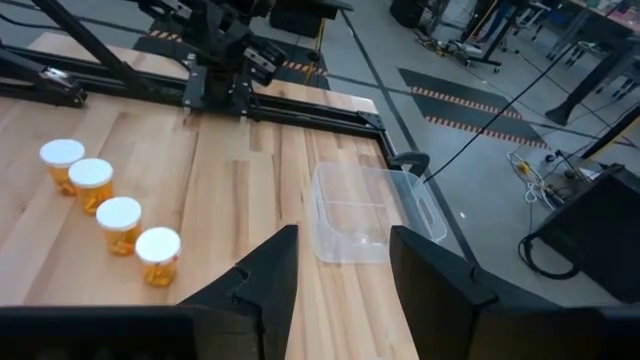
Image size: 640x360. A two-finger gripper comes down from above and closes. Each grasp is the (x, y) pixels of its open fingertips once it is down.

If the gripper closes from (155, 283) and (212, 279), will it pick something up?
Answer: No

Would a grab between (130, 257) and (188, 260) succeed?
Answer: Yes

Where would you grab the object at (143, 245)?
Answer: [[127, 263], [189, 254]]

